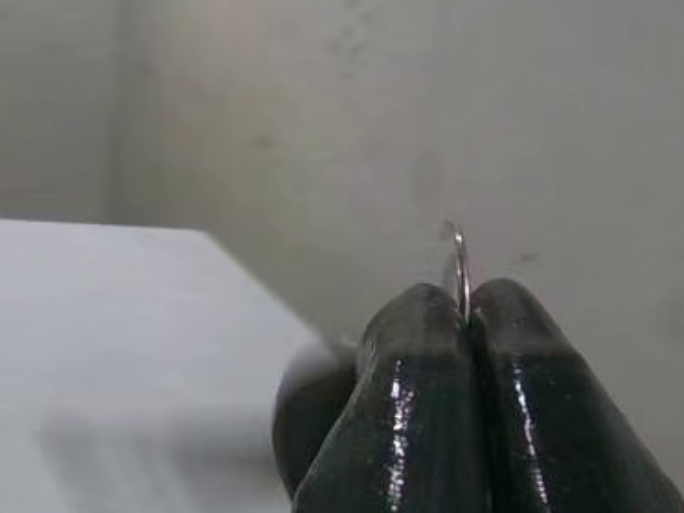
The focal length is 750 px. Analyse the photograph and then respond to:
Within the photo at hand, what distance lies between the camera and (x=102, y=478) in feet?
1.368

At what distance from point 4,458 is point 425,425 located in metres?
0.421

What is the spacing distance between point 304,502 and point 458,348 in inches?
0.90

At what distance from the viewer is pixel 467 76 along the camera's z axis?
0.765 metres

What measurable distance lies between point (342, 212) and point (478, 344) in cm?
82.8

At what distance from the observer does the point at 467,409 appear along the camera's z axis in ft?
0.223

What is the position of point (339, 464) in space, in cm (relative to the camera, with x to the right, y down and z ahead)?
(0.0, 1.8, 6.4)

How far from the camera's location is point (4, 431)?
0.454 m

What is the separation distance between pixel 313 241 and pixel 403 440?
90.0 centimetres

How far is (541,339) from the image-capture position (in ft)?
0.249

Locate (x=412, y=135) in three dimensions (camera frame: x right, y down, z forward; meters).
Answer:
(0.075, -0.131, 0.813)

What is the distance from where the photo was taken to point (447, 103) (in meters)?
0.781

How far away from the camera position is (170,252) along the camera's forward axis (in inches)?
35.09

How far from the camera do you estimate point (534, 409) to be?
6.6 cm
